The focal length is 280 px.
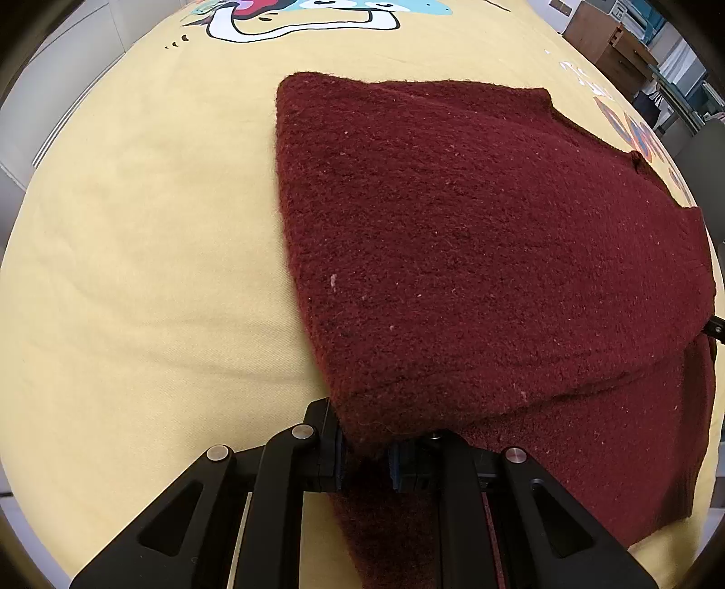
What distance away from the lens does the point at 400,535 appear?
7.6 cm

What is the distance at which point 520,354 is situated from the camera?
0.301 feet

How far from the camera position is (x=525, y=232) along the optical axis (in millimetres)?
108

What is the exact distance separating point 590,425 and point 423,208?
0.435 ft

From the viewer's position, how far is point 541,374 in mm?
91

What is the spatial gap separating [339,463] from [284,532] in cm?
2.8

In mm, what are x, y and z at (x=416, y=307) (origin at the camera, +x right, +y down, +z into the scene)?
(16, 0, 90)

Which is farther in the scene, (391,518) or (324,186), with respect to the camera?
(324,186)

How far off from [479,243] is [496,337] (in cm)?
3.7

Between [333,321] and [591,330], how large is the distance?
12.1cm

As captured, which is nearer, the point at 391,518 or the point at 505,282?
the point at 391,518

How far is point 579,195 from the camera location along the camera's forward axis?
12.3 centimetres

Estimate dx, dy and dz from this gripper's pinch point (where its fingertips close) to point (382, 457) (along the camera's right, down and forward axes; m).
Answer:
(0.006, 0.013, -0.051)

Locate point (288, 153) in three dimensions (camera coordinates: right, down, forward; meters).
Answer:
(-0.032, -0.064, 0.101)

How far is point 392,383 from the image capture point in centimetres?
7.9

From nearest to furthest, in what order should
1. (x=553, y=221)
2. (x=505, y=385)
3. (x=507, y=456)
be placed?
(x=507, y=456) < (x=505, y=385) < (x=553, y=221)

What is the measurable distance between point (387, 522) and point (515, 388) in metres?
0.07

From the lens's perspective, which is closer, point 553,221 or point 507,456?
point 507,456

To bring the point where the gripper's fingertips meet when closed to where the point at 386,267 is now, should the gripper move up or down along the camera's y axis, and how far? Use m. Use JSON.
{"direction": "up", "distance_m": 0.048}

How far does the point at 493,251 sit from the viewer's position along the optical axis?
102mm

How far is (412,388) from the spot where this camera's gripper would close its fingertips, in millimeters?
54

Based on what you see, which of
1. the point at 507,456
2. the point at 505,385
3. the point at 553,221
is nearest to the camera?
the point at 507,456

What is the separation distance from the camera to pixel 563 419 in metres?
0.10

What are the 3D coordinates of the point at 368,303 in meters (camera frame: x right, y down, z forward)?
(0.001, -0.001, 0.088)

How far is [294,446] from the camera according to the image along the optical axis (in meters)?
0.06

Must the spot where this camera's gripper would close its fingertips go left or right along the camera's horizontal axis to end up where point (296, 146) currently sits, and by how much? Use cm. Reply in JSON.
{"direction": "left", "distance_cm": 2.9}
